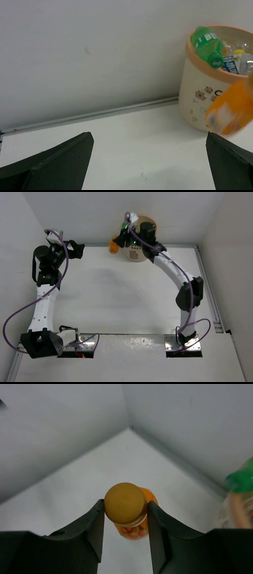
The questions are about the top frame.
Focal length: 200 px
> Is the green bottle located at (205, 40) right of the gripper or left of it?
right
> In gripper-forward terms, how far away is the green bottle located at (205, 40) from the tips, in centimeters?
34.3
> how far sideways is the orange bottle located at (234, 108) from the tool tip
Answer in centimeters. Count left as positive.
-12.3
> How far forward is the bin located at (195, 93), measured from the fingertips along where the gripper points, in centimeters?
31.5
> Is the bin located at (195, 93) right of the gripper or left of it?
right
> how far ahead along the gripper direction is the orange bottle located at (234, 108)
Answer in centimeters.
11.1
